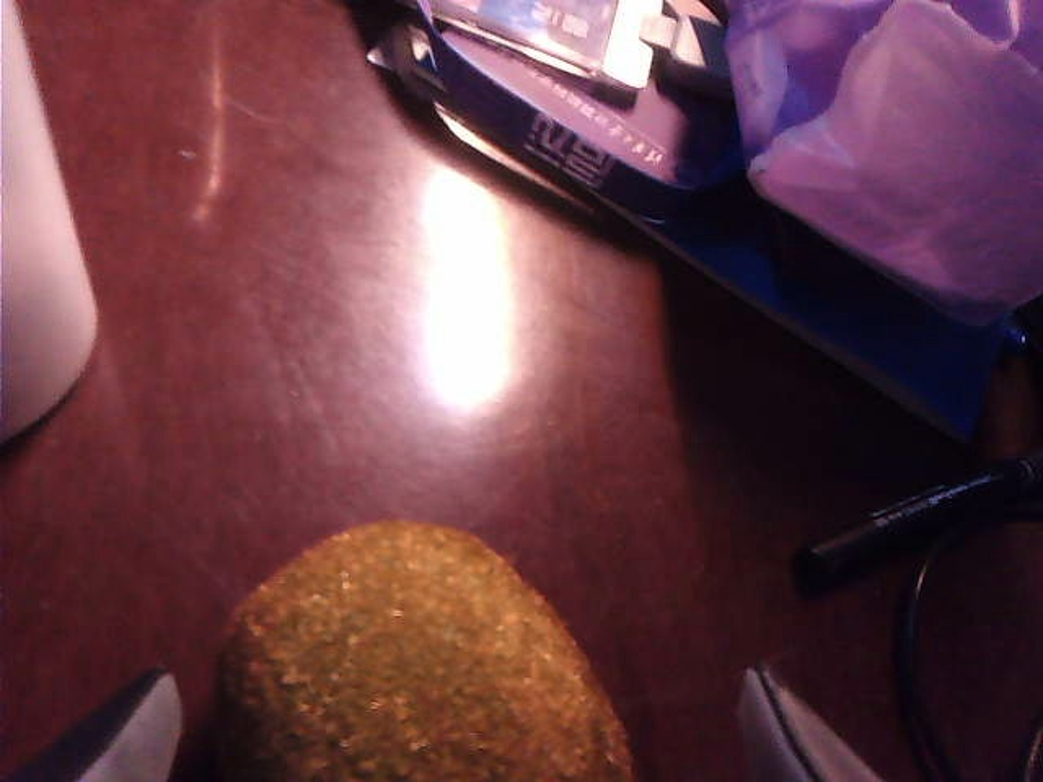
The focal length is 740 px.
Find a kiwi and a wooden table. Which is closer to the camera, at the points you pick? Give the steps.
Kiwi: at (416, 662), depth ≈ 10.4 cm
Wooden table: at (326, 325), depth ≈ 18.0 cm
Depths: 10.4 < 18.0
Closer to the camera: kiwi
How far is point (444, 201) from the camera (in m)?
0.210
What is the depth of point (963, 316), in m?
0.227
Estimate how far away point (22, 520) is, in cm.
14.1
